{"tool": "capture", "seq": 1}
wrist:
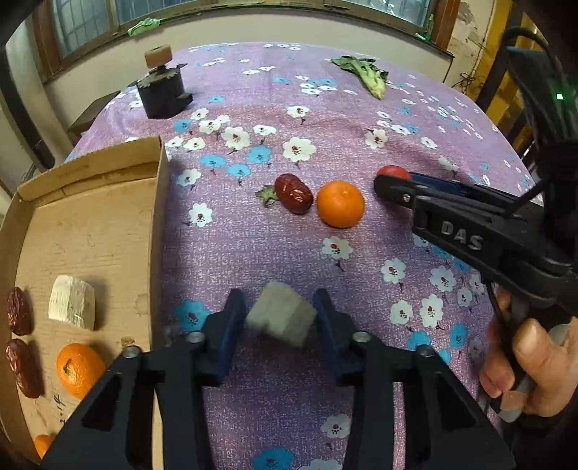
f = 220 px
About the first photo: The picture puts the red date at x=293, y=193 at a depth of 0.15 m.
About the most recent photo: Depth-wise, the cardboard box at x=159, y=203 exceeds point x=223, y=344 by 0.05 m.
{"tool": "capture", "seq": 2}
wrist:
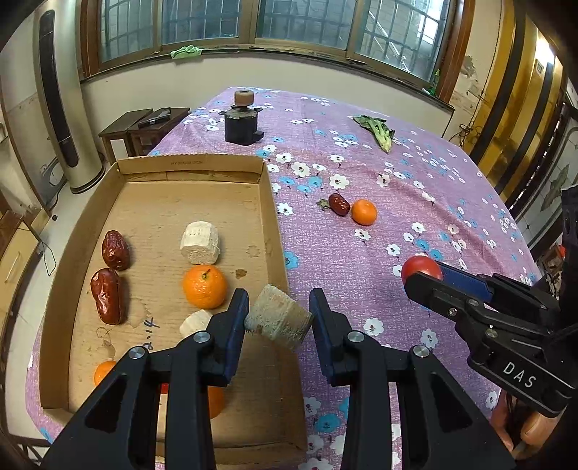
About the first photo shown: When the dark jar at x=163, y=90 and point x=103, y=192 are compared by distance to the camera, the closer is point x=103, y=192.
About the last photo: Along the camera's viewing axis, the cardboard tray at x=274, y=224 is 0.21 m out.
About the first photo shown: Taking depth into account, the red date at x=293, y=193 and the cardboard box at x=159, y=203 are 0.09 m apart.
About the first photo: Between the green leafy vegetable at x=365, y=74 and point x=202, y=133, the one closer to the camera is point x=202, y=133.
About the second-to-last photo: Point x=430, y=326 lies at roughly 0.12 m from the camera.
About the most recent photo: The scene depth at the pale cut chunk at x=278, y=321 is 0.10 m.
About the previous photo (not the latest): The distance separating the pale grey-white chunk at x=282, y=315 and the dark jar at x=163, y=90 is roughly 0.26 m.
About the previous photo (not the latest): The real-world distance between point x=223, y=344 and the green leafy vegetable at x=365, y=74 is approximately 0.41 m.
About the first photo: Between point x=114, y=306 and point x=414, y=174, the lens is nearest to point x=114, y=306.
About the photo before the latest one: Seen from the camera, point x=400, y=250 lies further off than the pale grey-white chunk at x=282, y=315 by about 0.05 m.
